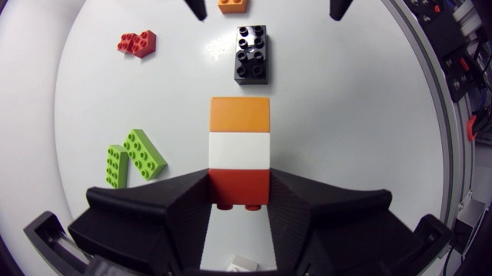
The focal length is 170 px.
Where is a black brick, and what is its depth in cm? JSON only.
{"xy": [251, 52], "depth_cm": 16.3}
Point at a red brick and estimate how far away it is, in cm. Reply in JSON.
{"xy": [137, 42], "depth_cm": 20.6}
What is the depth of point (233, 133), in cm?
8.8
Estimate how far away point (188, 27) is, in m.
0.206
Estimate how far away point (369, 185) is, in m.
0.142
